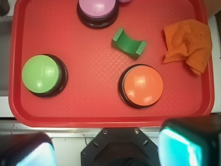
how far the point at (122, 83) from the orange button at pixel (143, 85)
It's about 1.5 inches.
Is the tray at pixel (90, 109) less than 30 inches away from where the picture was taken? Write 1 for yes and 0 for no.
1
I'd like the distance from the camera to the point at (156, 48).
11.4 inches or so.
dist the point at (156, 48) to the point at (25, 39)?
approx 10.6 inches
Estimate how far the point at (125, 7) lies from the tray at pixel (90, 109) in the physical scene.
It comes to 8.8 inches.
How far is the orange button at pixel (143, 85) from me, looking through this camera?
I'd say 9.9 inches.
